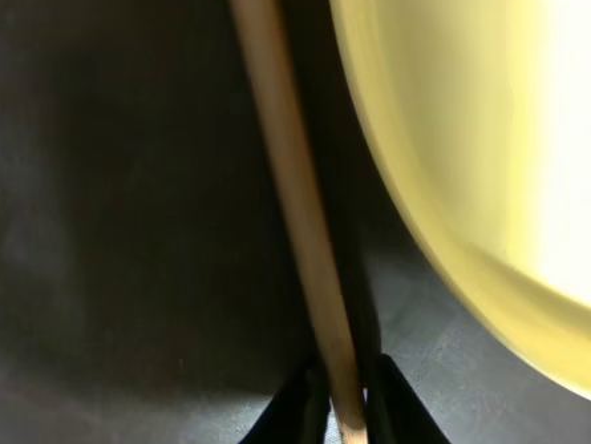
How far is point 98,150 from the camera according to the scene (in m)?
0.081

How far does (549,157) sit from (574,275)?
1.06 inches

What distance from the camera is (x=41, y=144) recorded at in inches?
3.17

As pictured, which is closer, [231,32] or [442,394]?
[231,32]

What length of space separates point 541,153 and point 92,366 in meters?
0.099

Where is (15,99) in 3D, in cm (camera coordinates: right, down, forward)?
(-4.8, -2.1, 7.9)

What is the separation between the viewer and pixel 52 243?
85mm

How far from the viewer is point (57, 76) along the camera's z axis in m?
0.078

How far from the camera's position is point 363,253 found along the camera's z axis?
88mm

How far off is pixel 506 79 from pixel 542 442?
88 millimetres

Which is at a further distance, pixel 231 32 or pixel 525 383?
pixel 525 383

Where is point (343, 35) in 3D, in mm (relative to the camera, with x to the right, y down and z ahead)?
(7, -29, 66)

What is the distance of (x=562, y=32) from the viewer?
0.074 meters

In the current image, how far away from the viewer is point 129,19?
76mm

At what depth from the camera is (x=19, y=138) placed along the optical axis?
8.0 cm

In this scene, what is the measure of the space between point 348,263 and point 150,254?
39 mm

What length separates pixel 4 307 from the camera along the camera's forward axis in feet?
0.287

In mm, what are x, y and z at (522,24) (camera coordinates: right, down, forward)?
(41, -35, 73)

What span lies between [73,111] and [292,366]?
0.211 ft
